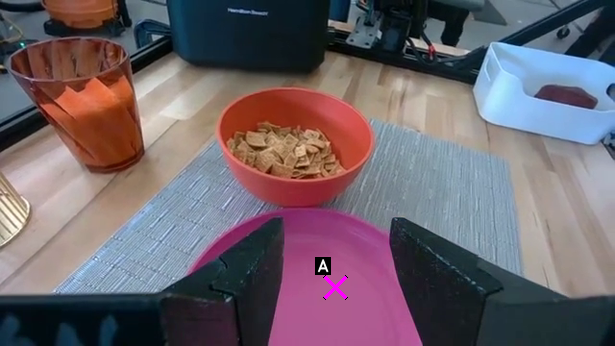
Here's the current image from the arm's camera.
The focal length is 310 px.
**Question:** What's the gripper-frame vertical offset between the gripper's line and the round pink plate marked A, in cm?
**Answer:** down 12.1

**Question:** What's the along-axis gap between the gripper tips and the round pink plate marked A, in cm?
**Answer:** 11.6

